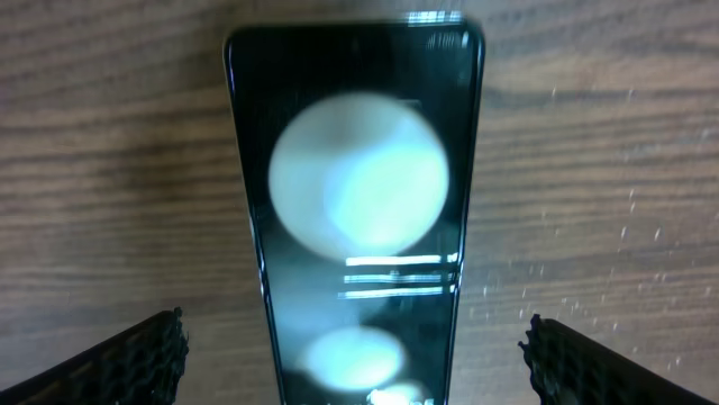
fingertip-to-phone located at (x=361, y=192) displacement:
0.001 m right / 0.023 m up / 0.038 m forward.
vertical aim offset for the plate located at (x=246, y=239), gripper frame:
Plate not found.
